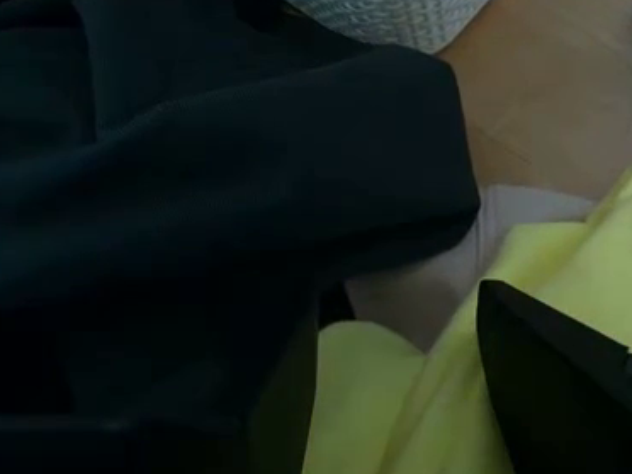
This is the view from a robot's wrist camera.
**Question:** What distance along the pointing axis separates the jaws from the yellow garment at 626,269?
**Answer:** 1.2 cm

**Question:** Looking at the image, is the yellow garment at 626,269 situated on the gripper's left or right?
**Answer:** Right

